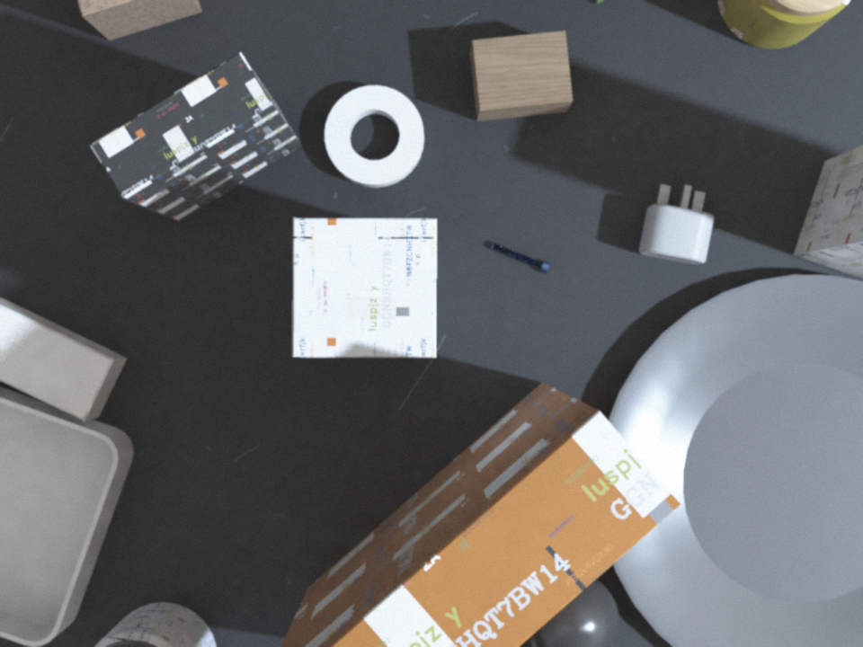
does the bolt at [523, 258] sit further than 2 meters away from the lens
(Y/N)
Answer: N
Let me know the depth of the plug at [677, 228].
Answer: Roughly 0.88 meters from the viewpoint.
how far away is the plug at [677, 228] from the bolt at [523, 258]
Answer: roughly 0.10 meters
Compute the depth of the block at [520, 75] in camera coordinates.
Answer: 0.87 meters.
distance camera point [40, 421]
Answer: Roughly 0.91 meters.
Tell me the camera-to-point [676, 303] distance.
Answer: Point [676, 303] sits about 0.91 meters away.
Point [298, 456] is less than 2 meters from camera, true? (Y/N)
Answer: Y
